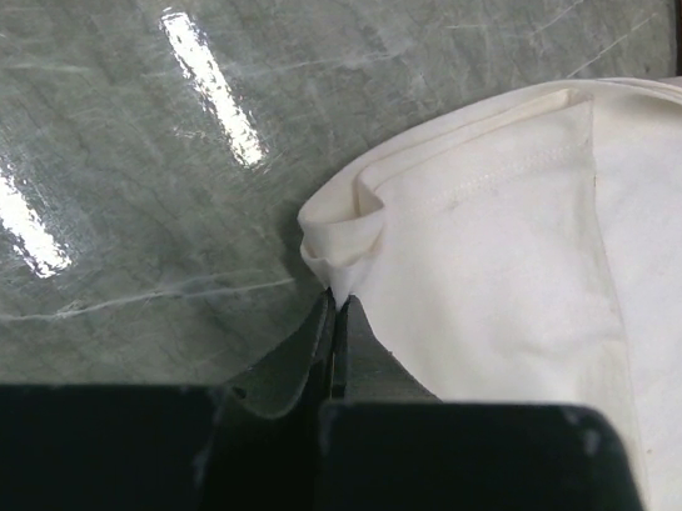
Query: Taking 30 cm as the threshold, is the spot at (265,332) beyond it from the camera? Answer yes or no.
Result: No.
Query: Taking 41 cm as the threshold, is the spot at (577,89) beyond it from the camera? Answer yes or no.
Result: No.
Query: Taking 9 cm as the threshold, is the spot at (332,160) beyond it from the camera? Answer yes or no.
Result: Yes.
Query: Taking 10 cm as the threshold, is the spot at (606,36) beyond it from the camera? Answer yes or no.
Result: Yes.
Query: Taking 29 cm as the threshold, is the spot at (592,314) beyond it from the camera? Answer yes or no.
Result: No.
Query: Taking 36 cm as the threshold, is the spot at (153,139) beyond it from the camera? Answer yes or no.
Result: No.
